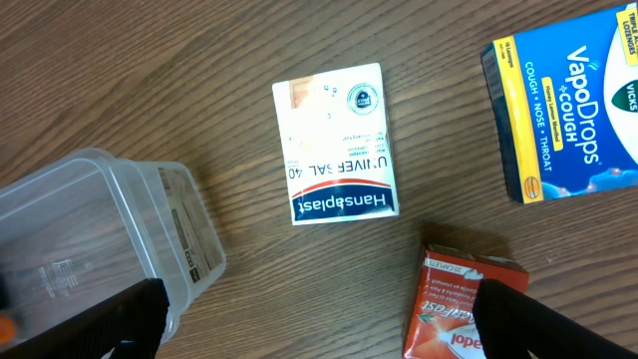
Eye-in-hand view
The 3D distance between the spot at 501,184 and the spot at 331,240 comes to 14.1 centimetres.
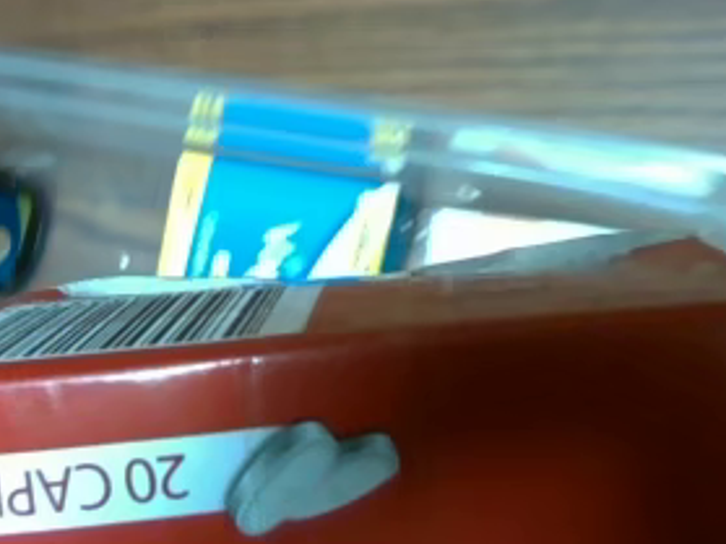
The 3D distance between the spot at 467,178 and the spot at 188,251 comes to 10.2 centimetres.
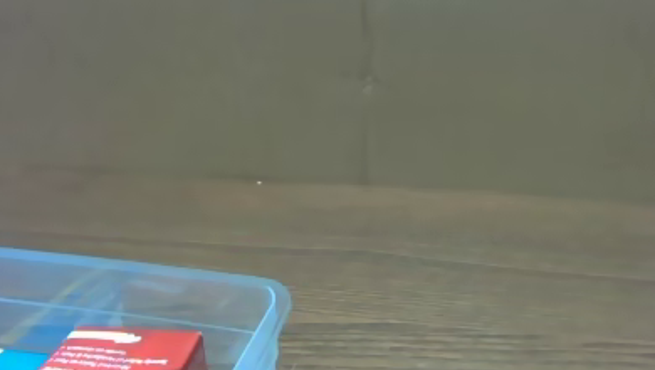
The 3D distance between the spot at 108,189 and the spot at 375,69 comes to 34.0 centimetres.
